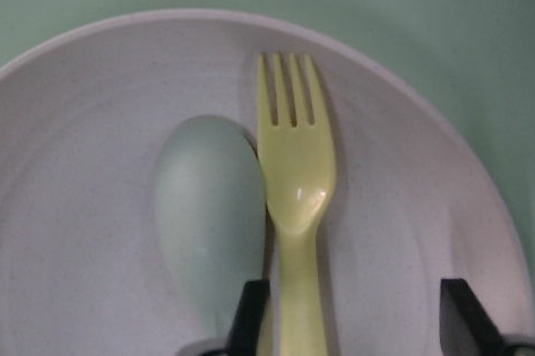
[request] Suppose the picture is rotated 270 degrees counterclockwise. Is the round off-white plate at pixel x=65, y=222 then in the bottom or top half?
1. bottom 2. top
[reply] 2. top
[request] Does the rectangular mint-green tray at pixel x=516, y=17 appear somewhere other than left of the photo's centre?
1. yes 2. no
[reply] 1. yes
